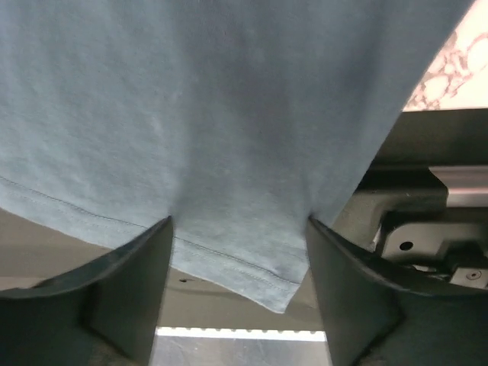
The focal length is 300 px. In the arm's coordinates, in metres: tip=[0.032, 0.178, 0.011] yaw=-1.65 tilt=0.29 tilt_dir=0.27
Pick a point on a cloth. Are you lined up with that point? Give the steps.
Cloth: at (234, 117)
Where the gripper would land: (239, 220)
Offset right in the image ≈ -0.002 m
Offset up in the image ≈ 0.054 m
Image right, in the arm's axes = (cos(yaw), sin(yaw)) = (cos(-1.65), sin(-1.65)) = (-0.079, -0.997)
Image up, in the arm's axes = (-sin(yaw), cos(yaw)) = (0.997, -0.079)
Move = offset right × image right + offset up × image up = -0.002 × (-0.079, -0.997) + 0.054 × (0.997, -0.079) = (0.054, -0.002) m
New position = tip + move = (0.032, 0.178) + (0.054, -0.002) = (0.086, 0.176) m
Distance to move = √(0.054² + (-0.002)²) = 0.054 m
Lined up (within 0.02 m)? 0.054 ≥ 0.02, so no
